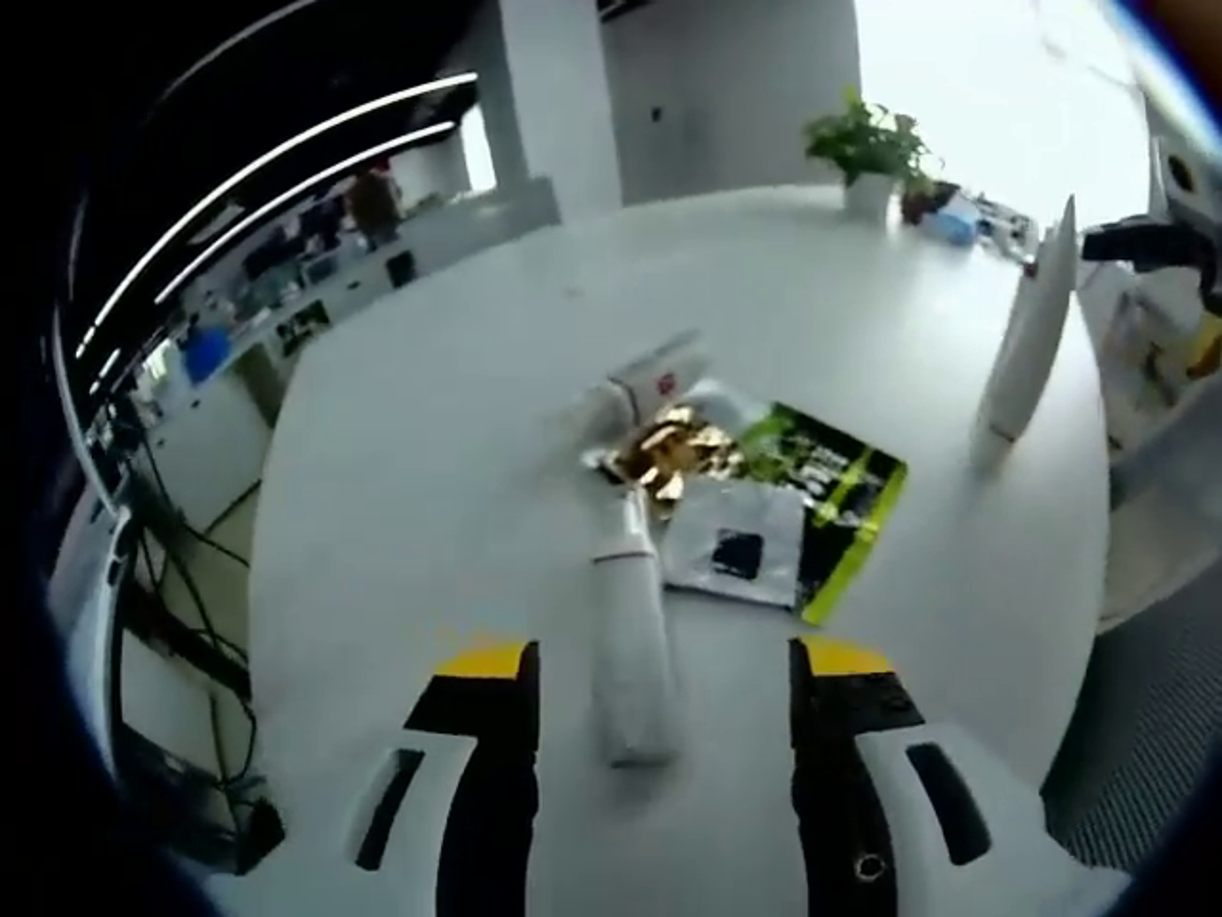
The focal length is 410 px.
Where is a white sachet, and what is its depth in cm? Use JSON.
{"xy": [736, 547], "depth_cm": 18.3}
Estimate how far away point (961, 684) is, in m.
0.119
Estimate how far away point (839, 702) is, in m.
0.073
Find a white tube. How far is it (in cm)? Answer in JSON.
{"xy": [631, 652], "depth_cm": 13.6}
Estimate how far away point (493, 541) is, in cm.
20.9
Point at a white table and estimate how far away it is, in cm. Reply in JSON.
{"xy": [421, 478], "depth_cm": 25.4}
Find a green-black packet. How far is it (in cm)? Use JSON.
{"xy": [831, 478], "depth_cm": 20.7}
